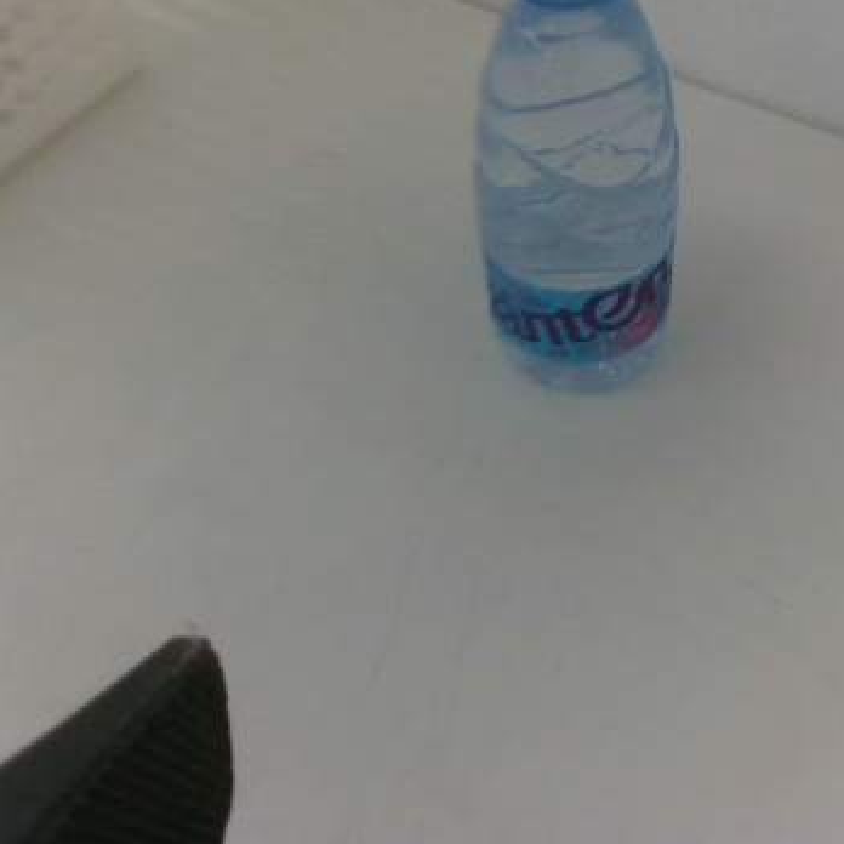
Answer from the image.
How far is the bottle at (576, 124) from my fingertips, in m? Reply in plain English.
The bottle at (576, 124) lies roughly 0.229 m from the fingertips.
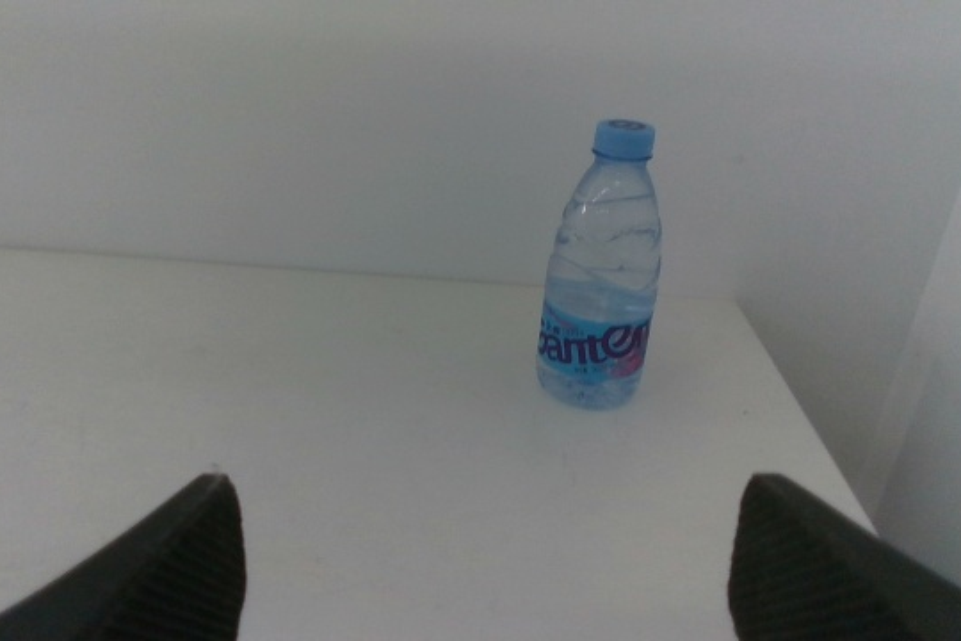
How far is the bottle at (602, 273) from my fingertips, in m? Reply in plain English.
The bottle at (602, 273) lies roughly 0.343 m from the fingertips.
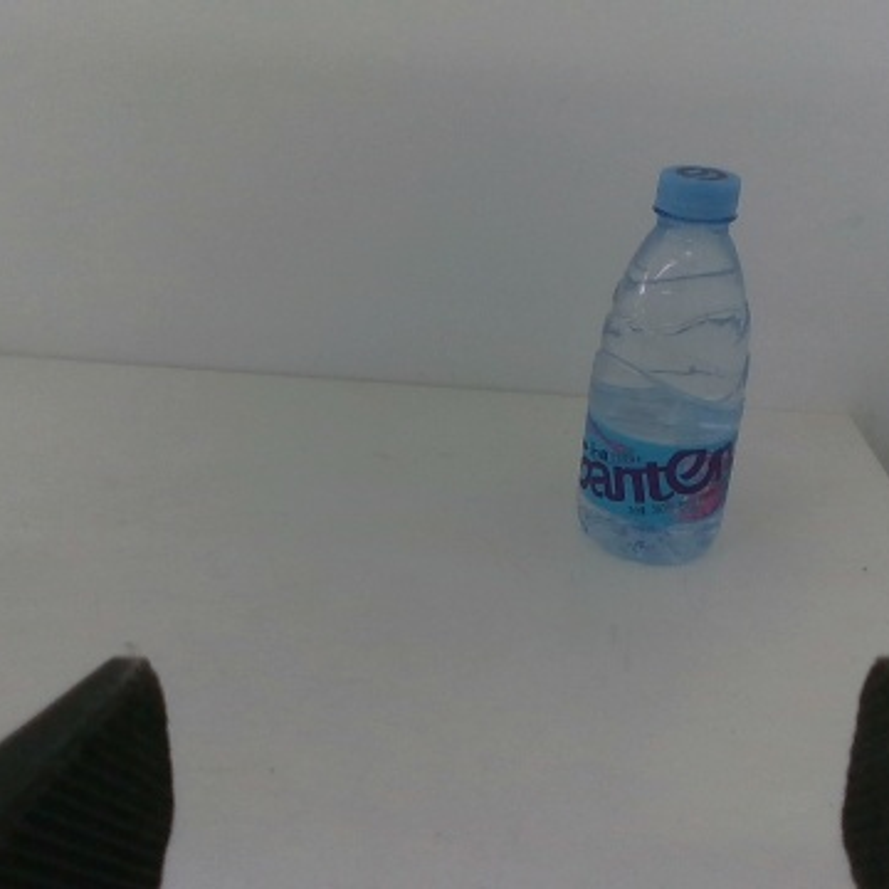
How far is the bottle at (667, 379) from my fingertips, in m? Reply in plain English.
The bottle at (667, 379) lies roughly 0.343 m from the fingertips.
